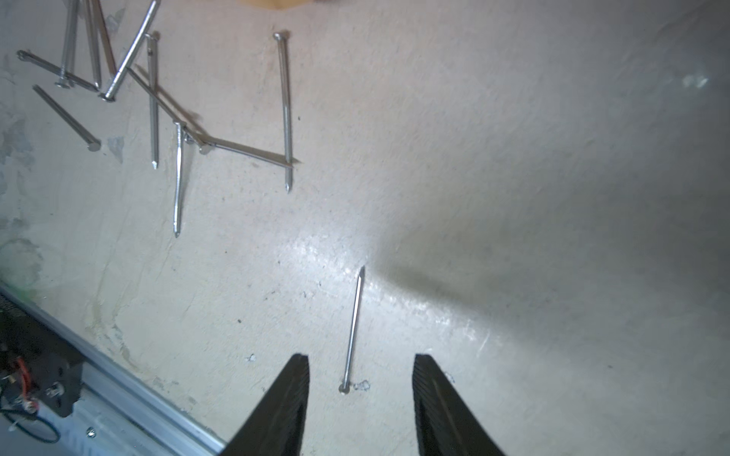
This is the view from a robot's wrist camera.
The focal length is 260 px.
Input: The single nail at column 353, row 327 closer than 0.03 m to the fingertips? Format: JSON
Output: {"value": false}
